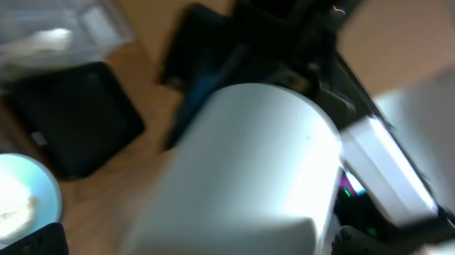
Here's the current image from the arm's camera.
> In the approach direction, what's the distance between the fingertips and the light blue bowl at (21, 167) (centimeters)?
About 26.7 cm along the axis.
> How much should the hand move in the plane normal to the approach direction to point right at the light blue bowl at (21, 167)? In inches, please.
The gripper should go 9.6 in to the left and 5.6 in down.
